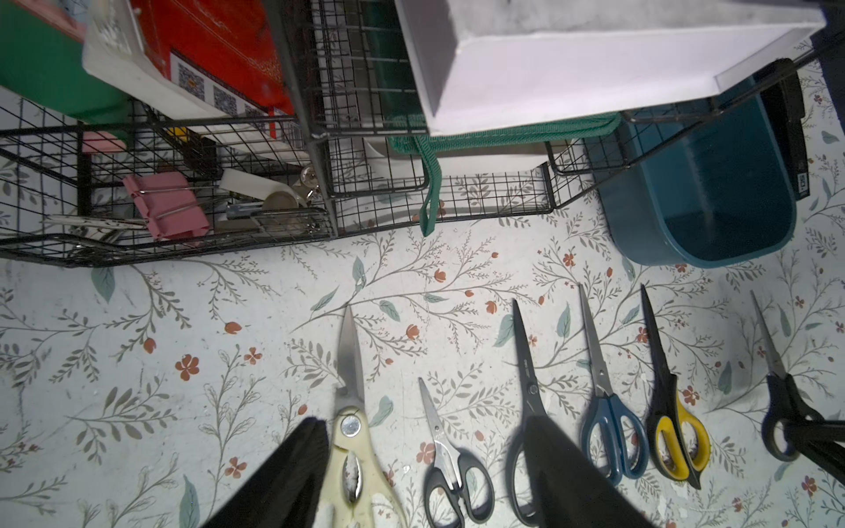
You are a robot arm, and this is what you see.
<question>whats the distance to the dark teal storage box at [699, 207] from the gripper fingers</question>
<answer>about 0.405 m</answer>
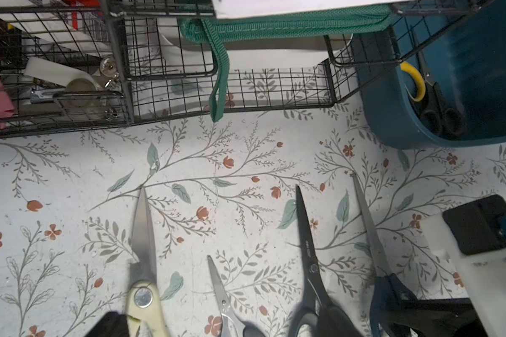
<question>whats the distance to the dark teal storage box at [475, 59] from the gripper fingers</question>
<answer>about 0.424 m</answer>
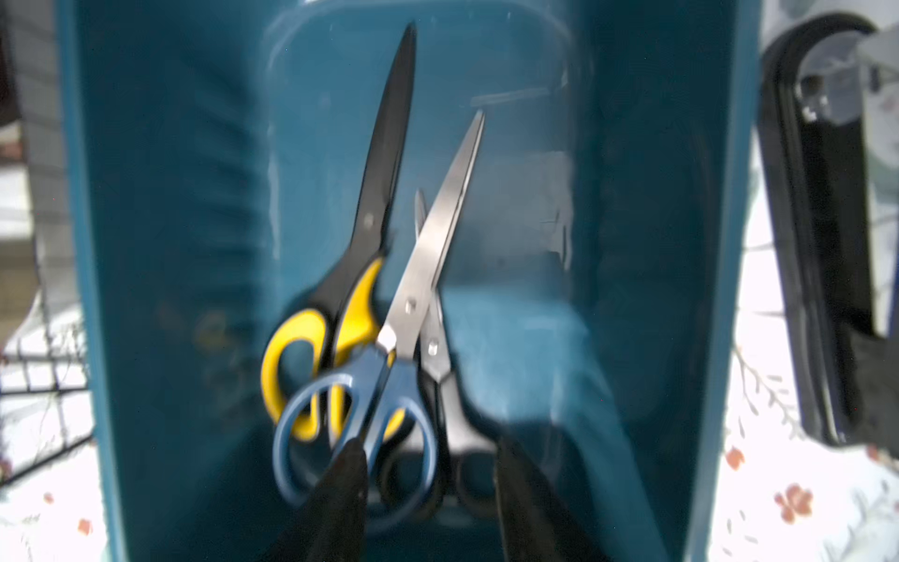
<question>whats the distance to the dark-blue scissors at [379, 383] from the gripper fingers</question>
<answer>about 0.047 m</answer>
